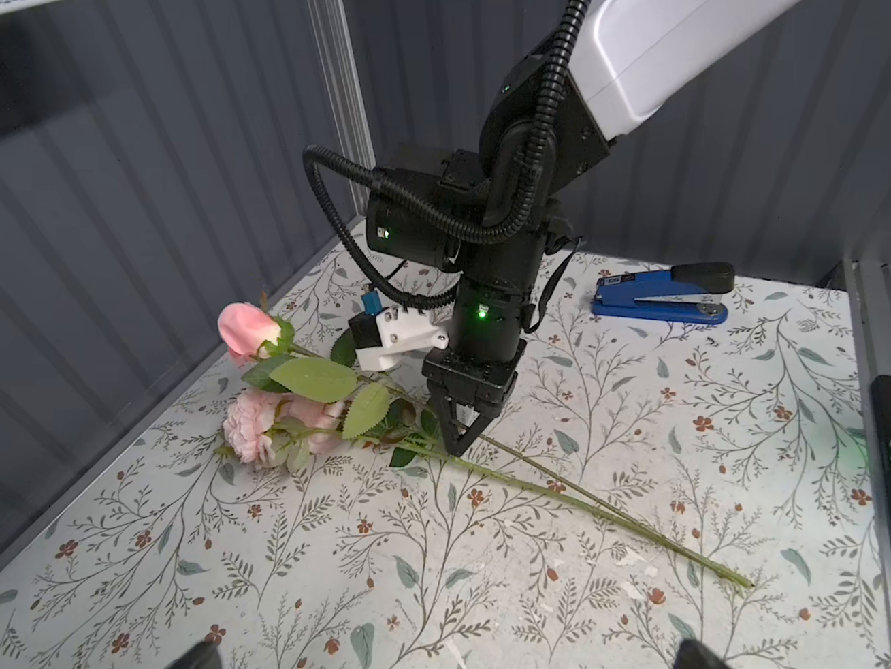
the blue stapler @ (629, 296) z-depth: 0.556 m
the pink flower @ (248, 328) z-depth: 0.392 m
the pink flower @ (248, 328) measured width: 0.044 m
distance the pink flower @ (248, 328) to the blue stapler @ (629, 296): 0.430 m
